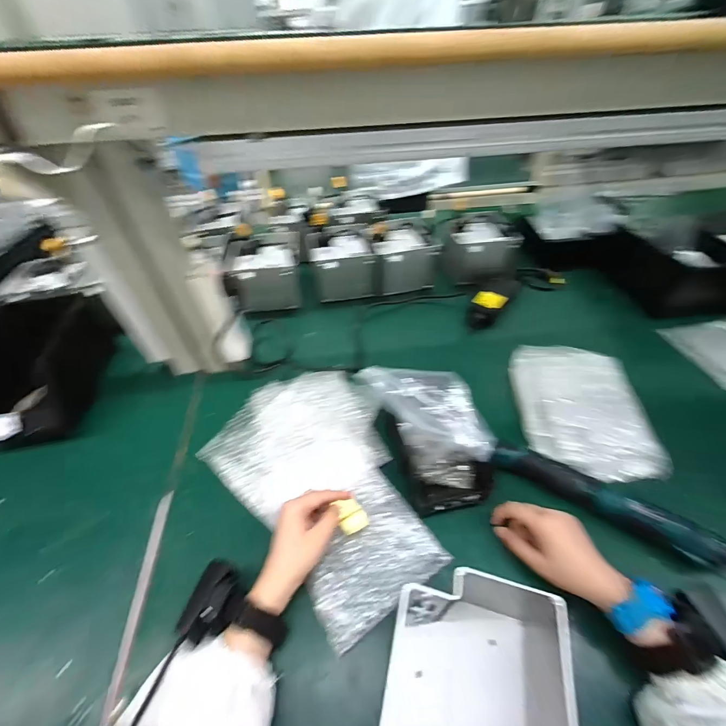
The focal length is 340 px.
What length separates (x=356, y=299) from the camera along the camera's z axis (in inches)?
29.88

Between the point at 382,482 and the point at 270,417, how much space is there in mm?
201

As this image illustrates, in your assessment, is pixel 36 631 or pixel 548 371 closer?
pixel 36 631

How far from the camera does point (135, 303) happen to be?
502mm

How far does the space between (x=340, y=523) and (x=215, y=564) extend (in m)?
0.139

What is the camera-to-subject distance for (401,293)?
2.478 ft

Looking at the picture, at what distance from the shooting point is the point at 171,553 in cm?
41.5

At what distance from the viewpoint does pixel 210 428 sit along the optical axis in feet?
1.770

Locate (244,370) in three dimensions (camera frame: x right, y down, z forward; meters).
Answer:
(-0.214, 0.014, 0.611)

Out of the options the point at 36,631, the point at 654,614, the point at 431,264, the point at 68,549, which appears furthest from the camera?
the point at 431,264

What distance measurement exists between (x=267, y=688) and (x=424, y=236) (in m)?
0.790

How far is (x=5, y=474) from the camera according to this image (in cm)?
48.3

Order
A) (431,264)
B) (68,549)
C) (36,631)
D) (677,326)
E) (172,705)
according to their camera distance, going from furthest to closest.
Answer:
(677,326)
(431,264)
(68,549)
(36,631)
(172,705)

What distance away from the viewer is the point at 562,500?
1.432 feet

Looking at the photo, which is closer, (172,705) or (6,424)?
(172,705)

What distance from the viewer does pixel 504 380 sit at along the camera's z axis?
57.1 cm

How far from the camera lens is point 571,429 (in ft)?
1.668

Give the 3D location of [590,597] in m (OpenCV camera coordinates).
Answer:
(0.228, 0.235, 0.348)

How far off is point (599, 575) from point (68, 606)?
0.588 meters

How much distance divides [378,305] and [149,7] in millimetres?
557

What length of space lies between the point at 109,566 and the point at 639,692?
576 millimetres

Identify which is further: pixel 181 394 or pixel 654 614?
pixel 181 394

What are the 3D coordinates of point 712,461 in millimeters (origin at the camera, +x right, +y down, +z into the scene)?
(806, 226, 804)
